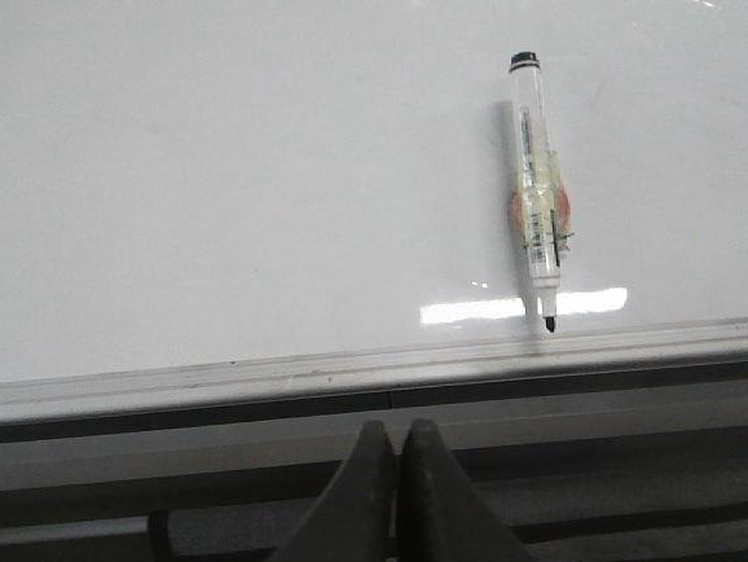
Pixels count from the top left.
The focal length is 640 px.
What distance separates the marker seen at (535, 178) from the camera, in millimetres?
307 mm

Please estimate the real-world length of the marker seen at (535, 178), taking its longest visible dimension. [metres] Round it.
0.14 m

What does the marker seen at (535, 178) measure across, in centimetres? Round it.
2 cm

